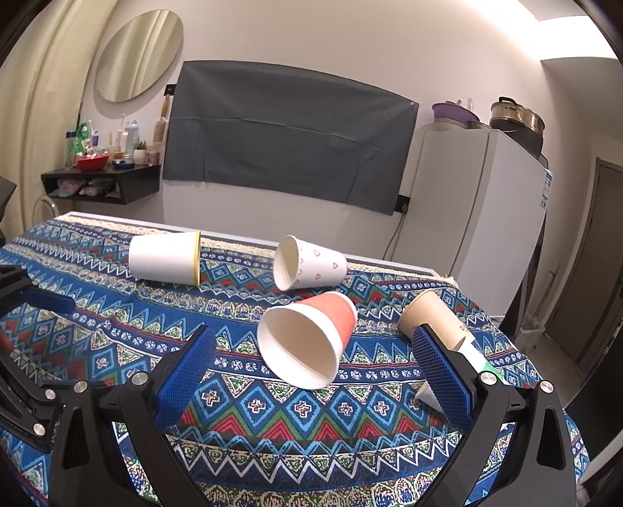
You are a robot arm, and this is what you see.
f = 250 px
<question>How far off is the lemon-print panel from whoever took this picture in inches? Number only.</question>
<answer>No lemon-print panel in this image.</answer>
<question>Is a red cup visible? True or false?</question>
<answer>True.</answer>
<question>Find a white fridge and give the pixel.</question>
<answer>[490, 216]</answer>
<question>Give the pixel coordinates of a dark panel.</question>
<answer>[288, 137]</answer>
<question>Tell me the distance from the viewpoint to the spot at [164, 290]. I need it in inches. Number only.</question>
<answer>10.2</answer>
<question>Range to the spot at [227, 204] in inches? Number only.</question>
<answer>41.7</answer>
